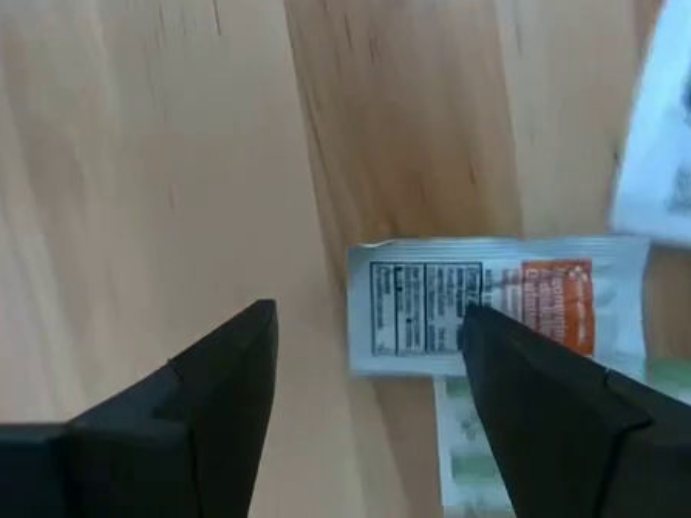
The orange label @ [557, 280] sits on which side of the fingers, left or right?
right
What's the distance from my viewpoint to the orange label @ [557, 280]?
10 cm
